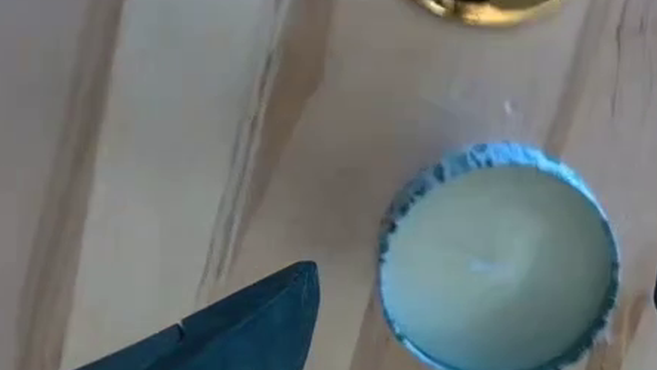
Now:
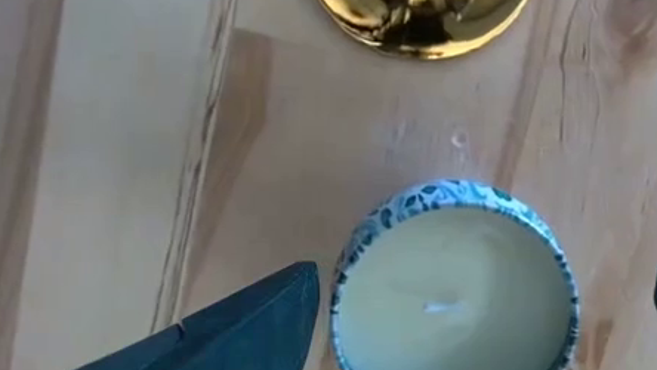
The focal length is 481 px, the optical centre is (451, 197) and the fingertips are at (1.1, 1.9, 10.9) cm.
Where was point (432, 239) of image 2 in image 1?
[482, 196]
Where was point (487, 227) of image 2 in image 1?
[537, 187]
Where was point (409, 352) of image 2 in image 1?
[451, 307]
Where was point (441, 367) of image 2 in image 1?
[481, 324]
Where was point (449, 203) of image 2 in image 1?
[501, 162]
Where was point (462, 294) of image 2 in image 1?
[507, 254]
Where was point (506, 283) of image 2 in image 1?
[551, 245]
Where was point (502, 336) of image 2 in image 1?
[543, 297]
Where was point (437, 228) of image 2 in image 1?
[488, 185]
